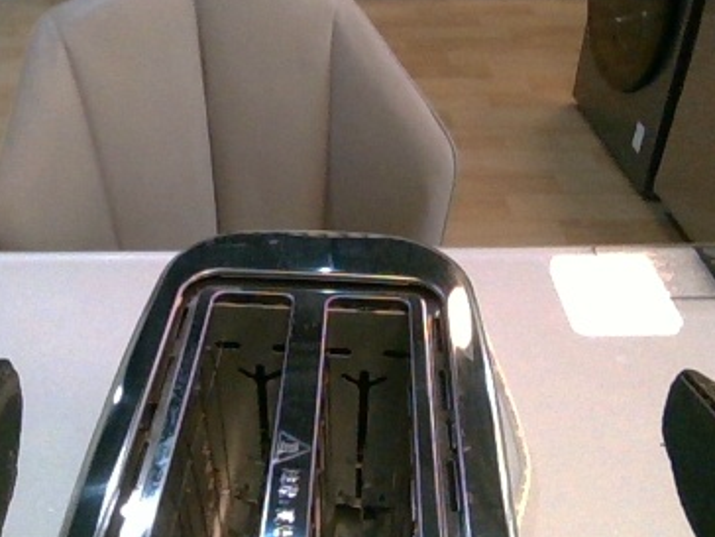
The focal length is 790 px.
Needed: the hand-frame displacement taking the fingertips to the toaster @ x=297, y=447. 0.001 m to the left, then 0.141 m down, then 0.125 m forward
